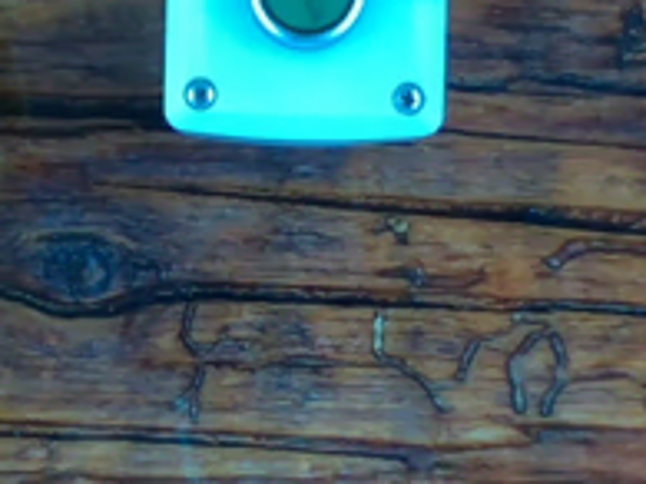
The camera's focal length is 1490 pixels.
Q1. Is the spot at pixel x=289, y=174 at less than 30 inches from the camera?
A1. yes

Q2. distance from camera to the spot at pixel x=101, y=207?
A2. 17.5 inches

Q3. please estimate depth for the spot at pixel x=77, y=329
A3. 17.6 inches

